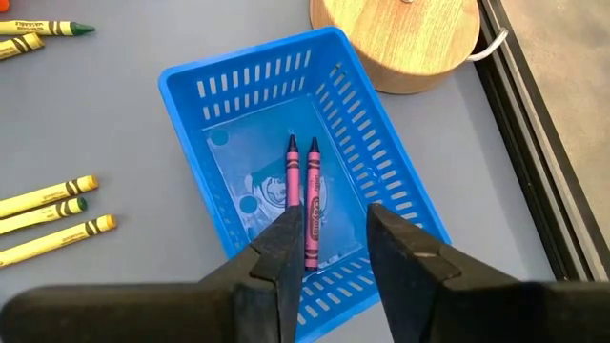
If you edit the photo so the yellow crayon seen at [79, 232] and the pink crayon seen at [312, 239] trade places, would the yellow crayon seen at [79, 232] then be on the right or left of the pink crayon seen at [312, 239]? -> Right.
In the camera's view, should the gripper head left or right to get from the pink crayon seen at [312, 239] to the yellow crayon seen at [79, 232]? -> Left.
